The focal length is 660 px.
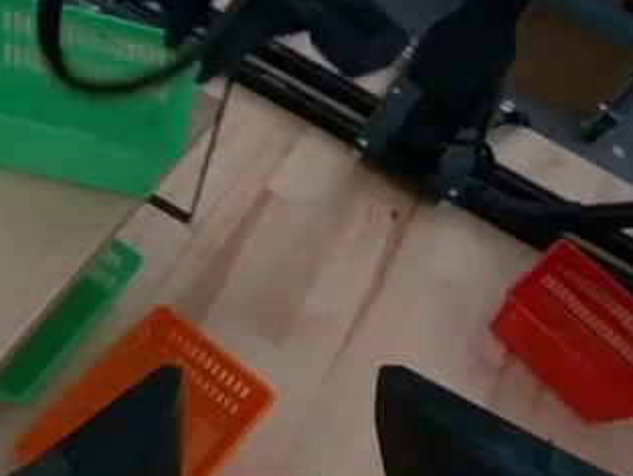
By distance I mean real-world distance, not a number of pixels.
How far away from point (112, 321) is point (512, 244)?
43.7 centimetres

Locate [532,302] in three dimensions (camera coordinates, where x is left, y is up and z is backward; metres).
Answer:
(-0.211, -0.065, -0.679)

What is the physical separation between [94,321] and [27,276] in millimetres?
144

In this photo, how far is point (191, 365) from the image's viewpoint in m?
0.493

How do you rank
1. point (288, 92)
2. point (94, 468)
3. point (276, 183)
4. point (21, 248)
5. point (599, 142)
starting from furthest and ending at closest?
1. point (599, 142)
2. point (288, 92)
3. point (276, 183)
4. point (21, 248)
5. point (94, 468)

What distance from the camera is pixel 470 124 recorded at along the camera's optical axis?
0.694m

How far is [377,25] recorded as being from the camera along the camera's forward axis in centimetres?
32.4

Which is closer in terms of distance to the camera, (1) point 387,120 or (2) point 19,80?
(2) point 19,80

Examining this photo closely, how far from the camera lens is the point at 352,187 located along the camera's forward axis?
706mm

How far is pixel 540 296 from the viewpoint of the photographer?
68.3 cm

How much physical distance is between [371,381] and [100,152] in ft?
1.025

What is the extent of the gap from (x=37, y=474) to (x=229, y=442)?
42.2 cm

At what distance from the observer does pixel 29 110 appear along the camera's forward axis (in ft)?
1.433

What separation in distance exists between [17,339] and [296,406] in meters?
0.260

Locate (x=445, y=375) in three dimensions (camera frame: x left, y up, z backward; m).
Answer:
(-0.115, -0.125, -0.603)

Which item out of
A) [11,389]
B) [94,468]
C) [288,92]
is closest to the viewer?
[94,468]

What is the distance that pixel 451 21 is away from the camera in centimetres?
62.4

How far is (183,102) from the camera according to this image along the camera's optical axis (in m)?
0.435

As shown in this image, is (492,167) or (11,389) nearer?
(11,389)

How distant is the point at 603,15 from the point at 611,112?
13.98 inches

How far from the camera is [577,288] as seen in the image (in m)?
0.676

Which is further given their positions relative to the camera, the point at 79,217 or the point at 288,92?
the point at 288,92

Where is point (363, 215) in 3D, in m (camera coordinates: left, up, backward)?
(-0.045, 0.022, -0.687)
